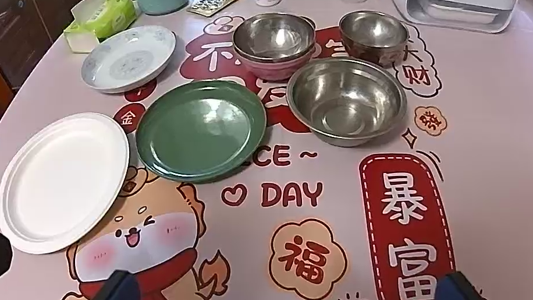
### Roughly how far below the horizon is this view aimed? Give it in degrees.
51

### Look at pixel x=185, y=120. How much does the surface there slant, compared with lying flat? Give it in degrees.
9

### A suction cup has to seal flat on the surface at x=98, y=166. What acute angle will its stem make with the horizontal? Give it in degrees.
83

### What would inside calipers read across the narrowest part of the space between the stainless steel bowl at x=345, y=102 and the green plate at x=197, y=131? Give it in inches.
1.4

